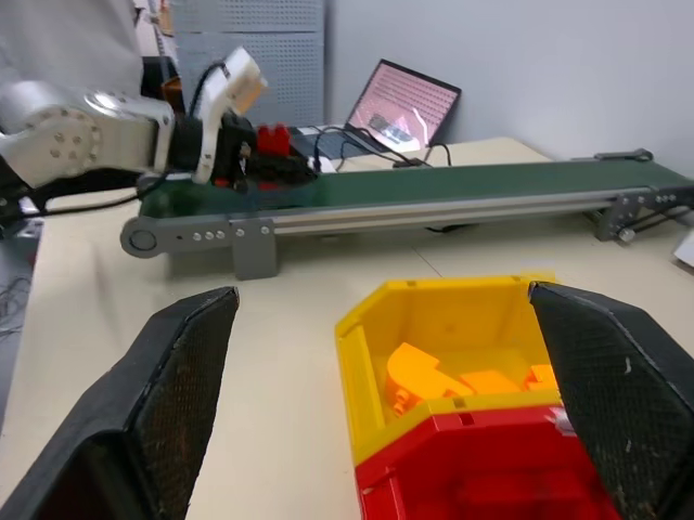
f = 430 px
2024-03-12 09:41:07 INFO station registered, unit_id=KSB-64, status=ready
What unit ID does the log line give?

The unit ID in the log line is KSB-64.

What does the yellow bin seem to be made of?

It seems to be made of plastic.

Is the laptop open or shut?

Open

I'm wondering how far the red bin near x=487, y=476 is from the spot at pixel x=420, y=244. Report lengths in millimetres. Format: JSON

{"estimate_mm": 300}

Give me the depth of the red bin near x=487, y=476. Report lengths in millimetres. Format: JSON

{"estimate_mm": 247}

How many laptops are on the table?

One

